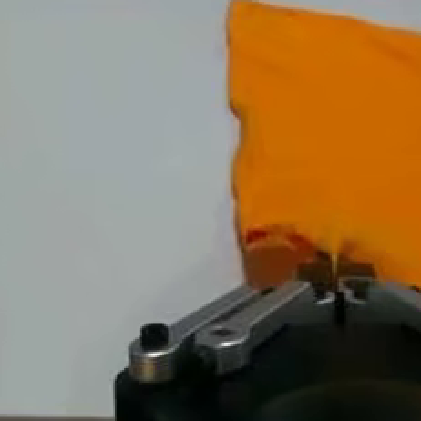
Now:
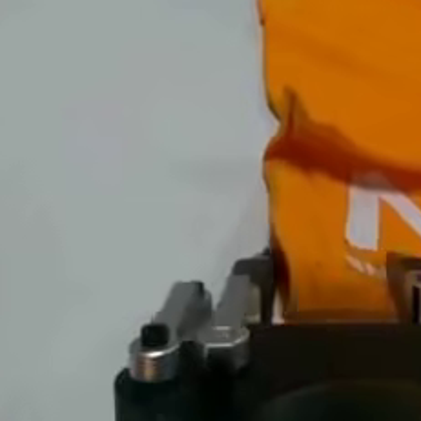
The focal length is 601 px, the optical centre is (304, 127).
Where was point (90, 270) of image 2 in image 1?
[106, 210]
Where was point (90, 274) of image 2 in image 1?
[106, 213]
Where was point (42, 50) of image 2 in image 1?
[61, 63]
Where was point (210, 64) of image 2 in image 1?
[187, 75]
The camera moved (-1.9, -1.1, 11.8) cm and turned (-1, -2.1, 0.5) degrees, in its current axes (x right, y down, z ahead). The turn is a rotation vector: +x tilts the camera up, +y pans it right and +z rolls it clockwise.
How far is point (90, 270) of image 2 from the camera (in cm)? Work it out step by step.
In image 1: (106, 210)
Lens distortion: small
Without the rotation = (106, 210) rotated by (1, 2.1, -0.5) degrees = (131, 200)
Parallax in y = 200 - 270 = -70 px
Pixels from centre = 200 - 127 = 73 px
Depth = (focal length * move down - pixels from centre * move ahead) / parallax = (601 * (-1.1) - 73 * 11.8) / (-70) = (-661.1 - 861.4) / (-70) = -1522.5 / (-70) = 21.8 cm
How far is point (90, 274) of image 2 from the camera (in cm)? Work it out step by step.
In image 1: (106, 213)
Lens distortion: small
Without the rotation = (106, 213) rotated by (1, 2.1, -0.5) degrees = (131, 203)
Parallax in y = 203 - 274 = -71 px
Pixels from centre = 203 - 127 = 76 px
Depth = (focal length * move down - pixels from centre * move ahead) / parallax = (601 * (-1.1) - 76 * 11.8) / (-71) = (-661.1 - 896.8) / (-71) = -1557.9 / (-71) = 21.9 cm
